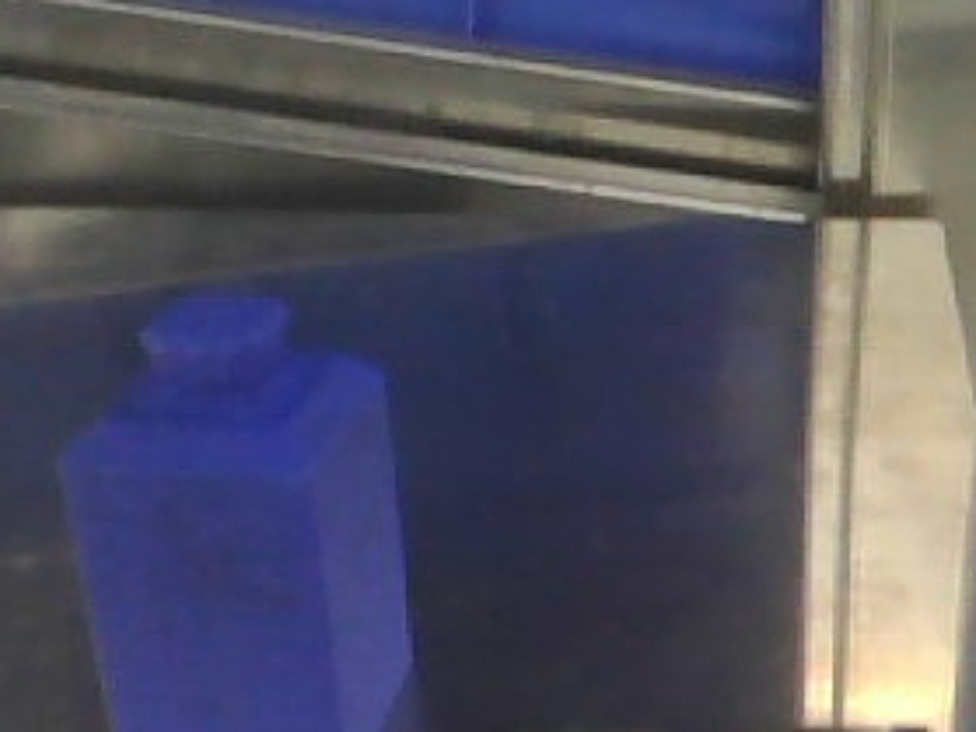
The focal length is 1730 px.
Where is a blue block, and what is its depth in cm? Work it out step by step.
Position in the image: (232, 499)
Endpoints: (82, 561), (399, 529)
Size in pixels = √((399 − 82)² + (561 − 529)²) = 319 px
True size ≈ 5.6 cm
Distance = focal length × true size / size in pixels = 1730 × 5.6 / 319 = 30.4 cm
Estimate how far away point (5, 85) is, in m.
0.613
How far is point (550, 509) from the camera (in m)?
0.415
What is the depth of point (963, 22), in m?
0.568
